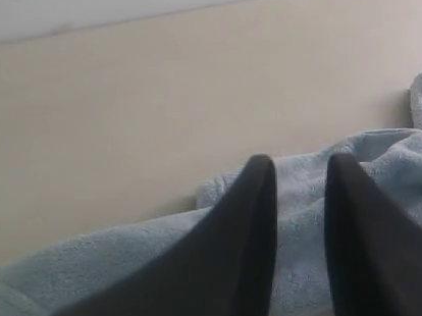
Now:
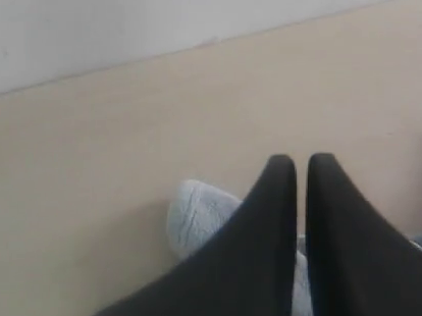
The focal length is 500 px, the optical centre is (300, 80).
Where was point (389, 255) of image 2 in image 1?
on the gripper
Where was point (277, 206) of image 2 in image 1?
on the gripper
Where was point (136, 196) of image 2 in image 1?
out of view
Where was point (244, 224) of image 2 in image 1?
on the gripper
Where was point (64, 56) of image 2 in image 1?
out of view
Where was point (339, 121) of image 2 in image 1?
[222, 135]
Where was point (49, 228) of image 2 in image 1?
out of view
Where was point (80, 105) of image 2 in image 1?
out of view
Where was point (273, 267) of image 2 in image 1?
on the gripper
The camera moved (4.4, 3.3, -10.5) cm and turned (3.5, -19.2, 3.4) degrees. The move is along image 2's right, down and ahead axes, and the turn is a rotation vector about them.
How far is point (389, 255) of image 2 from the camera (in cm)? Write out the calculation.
In image 1: it moves with the camera, so can't triangulate
Estimated depth ≈ 7.3 cm
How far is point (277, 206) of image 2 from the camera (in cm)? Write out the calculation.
In image 1: it moves with the camera, so can't triangulate
Estimated depth ≈ 8.9 cm
